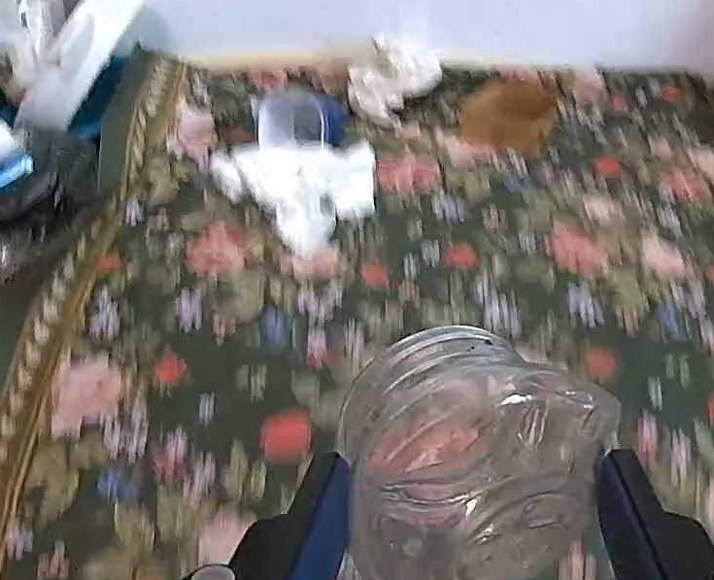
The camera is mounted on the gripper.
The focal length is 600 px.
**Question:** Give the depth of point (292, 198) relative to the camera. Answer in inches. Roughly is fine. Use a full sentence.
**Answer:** The estimated depth of point (292, 198) from the camera is 17 inches.

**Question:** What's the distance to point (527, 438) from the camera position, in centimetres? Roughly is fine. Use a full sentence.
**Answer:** The depth of point (527, 438) is 11 centimetres.

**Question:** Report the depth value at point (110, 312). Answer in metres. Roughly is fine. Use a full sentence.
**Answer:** Looking through the camera, point (110, 312) is about 0.38 metres away.

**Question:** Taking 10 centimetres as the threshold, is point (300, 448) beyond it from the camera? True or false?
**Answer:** true

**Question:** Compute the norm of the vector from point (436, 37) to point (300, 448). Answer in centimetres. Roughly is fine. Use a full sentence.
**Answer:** The real-world distance between point (436, 37) and point (300, 448) is approximately 44 centimetres.

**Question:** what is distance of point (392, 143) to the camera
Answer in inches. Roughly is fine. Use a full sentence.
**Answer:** Point (392, 143) lies at roughly 21 inches from the camera.

